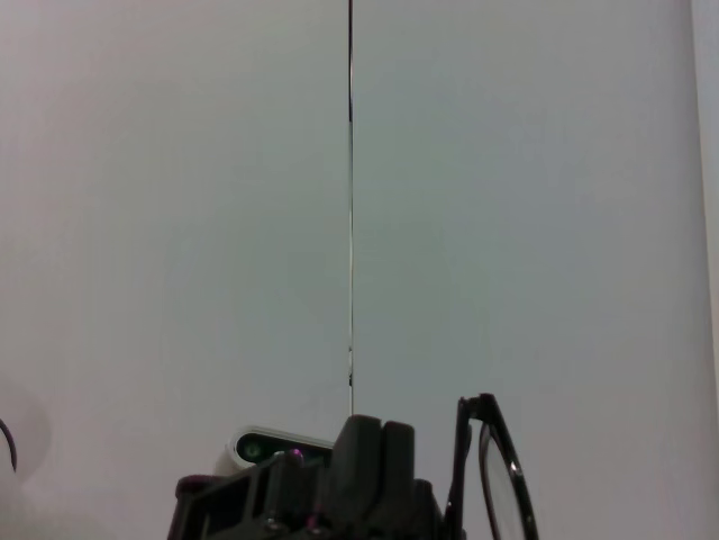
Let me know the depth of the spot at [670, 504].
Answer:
around 72.0 cm
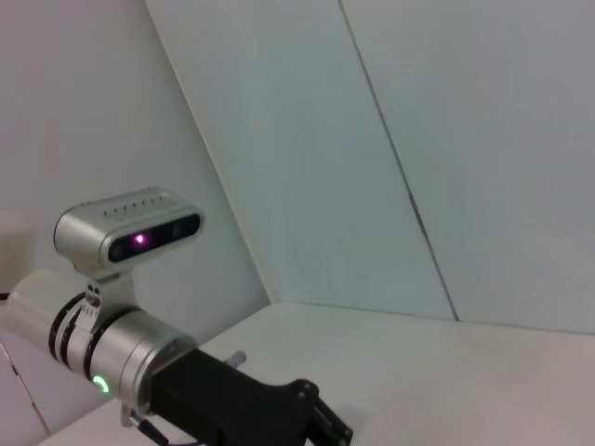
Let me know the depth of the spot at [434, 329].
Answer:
around 66.2 cm
